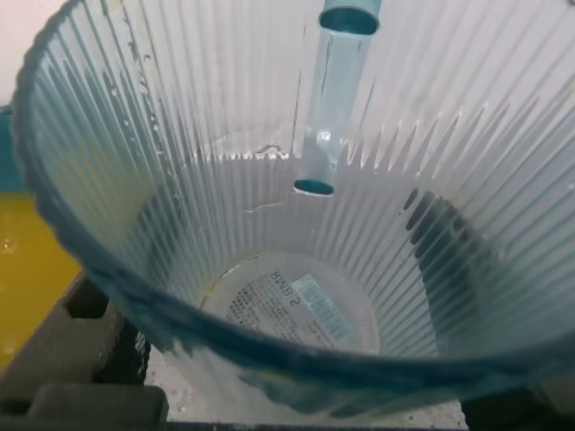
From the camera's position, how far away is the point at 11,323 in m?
0.27

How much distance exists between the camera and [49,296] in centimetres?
28.6

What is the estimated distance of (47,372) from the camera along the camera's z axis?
0.06 meters

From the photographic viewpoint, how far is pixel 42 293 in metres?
0.29

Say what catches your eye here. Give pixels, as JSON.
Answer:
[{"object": "cup", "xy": [336, 250]}]

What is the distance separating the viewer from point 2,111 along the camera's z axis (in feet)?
0.91

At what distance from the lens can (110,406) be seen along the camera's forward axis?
59mm

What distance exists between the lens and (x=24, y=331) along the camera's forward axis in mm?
271

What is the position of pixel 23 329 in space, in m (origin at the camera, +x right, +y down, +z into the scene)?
(-0.195, 0.085, 0.272)

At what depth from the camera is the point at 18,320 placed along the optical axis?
27.5cm
